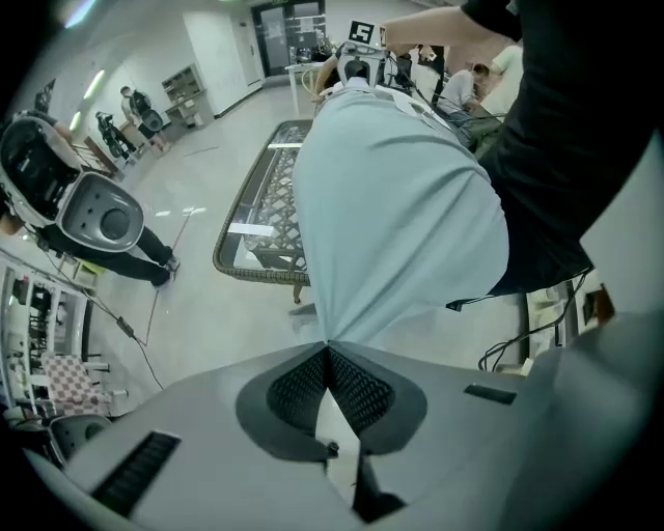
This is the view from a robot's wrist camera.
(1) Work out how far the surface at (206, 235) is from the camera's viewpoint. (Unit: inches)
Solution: 42 in.
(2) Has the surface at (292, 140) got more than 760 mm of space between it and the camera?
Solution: No.
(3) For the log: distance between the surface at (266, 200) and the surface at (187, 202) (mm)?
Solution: 1624 mm.
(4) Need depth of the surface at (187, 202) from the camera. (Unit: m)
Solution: 1.20 m.
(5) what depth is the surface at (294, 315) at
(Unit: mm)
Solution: 870 mm.
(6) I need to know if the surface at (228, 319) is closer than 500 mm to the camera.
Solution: No.
